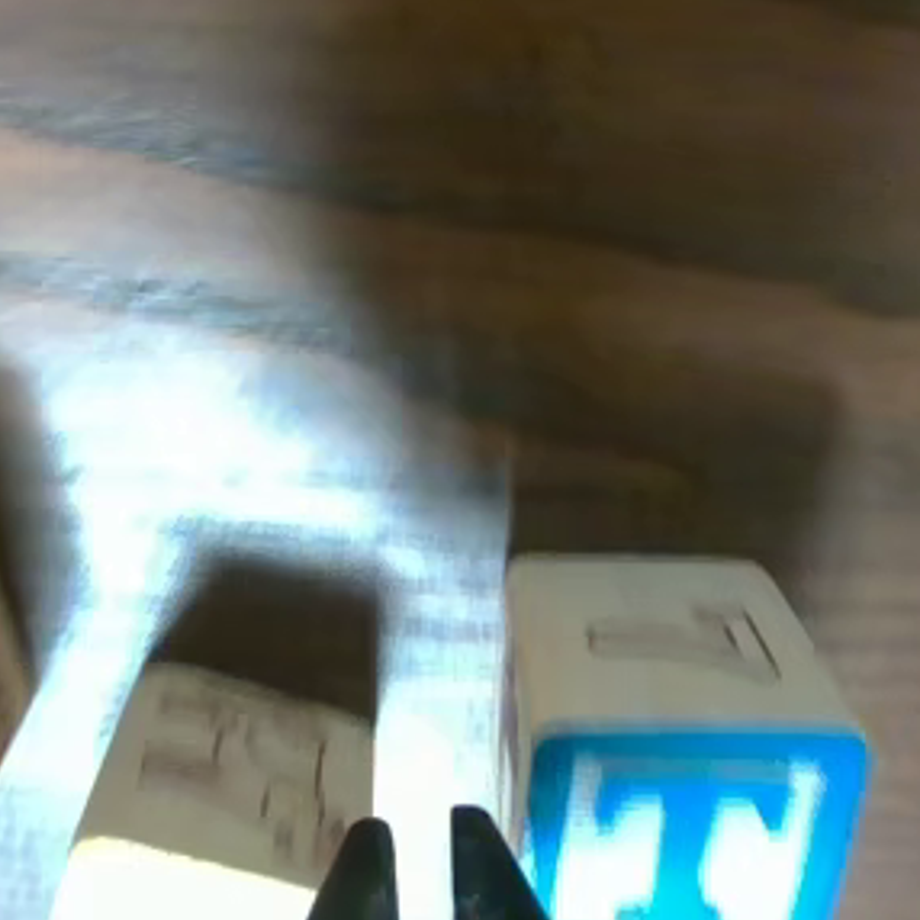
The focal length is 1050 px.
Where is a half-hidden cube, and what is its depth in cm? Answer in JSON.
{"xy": [693, 773], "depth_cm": 9.1}
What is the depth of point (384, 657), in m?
0.125
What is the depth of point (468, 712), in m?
0.129
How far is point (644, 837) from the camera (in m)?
0.093
